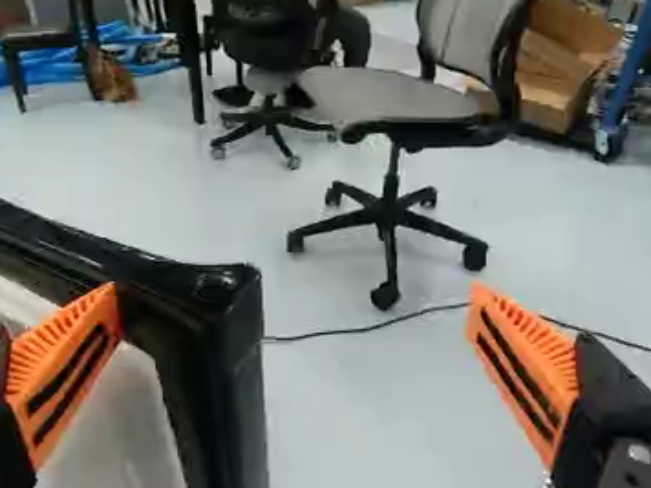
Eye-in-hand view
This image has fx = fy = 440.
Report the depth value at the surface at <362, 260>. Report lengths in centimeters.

148.4 centimeters.

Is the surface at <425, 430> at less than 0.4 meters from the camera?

No.

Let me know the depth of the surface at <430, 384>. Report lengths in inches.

43.9 inches.

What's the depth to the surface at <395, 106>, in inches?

43.6 inches.

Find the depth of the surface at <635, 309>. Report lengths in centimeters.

135.8 centimeters.

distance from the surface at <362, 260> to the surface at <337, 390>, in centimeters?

50.3 centimeters.

